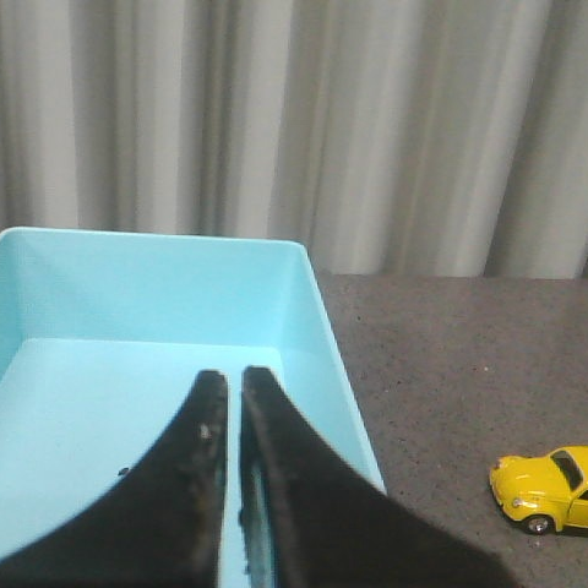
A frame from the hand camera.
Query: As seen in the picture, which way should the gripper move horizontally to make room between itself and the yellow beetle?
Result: left
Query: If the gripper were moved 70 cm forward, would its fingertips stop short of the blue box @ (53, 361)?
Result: no
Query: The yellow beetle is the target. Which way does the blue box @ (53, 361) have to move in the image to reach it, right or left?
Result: right
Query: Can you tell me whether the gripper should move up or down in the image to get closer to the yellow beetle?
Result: down
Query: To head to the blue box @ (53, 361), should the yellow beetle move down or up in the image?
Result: up
